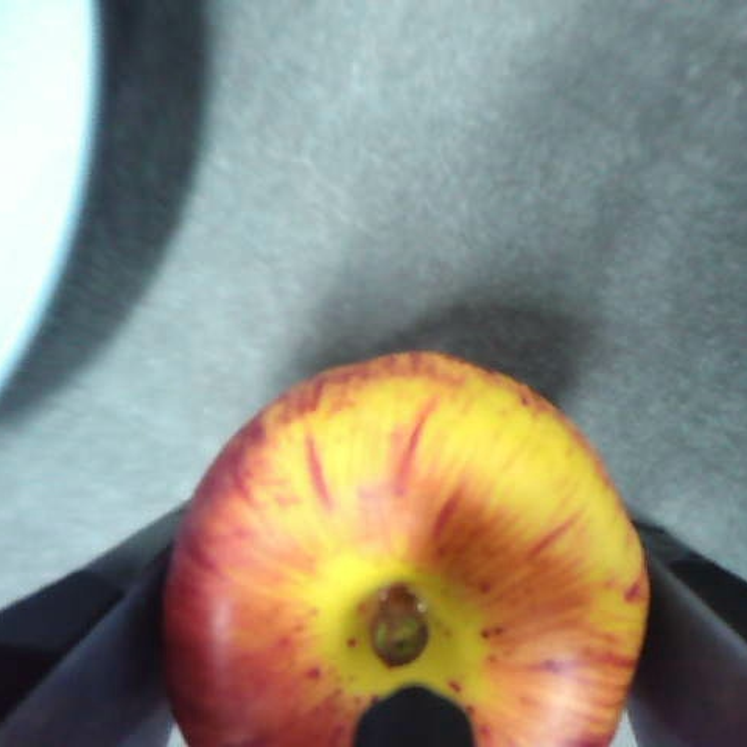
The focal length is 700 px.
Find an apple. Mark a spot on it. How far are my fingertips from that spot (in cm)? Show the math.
Where the fingertips would meet: pixel (402, 506), depth: about 13.4 cm
Apple: pixel (410, 525), depth: about 8.6 cm
Ahead = object depth - fingertip depth = 8.6 - 13.4 = -4.8 cm
Right of the fingertips: about 0.1 cm
Down from the fingertips: about -0.7 cm
Straight-line distance = sqrt(ahead^2 + right^2 + down^2) = sqrt((-4.8)^2 + 0.1^2 + (-0.7)^2) = 4.9 cm
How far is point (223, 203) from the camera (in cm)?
14.7
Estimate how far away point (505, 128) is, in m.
0.143
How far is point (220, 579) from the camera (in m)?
0.088
